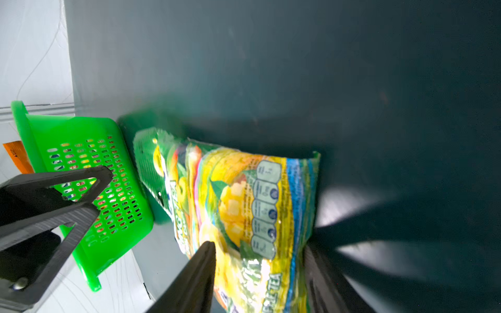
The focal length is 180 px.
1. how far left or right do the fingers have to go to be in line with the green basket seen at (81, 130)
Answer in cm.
From here, 24.3 cm left.
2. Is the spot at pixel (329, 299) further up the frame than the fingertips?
No.
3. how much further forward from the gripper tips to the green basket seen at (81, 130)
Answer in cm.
I'd say 16.9 cm.
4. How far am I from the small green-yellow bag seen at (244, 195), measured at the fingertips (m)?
Close to 0.037 m.
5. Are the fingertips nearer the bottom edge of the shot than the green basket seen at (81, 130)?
Yes.
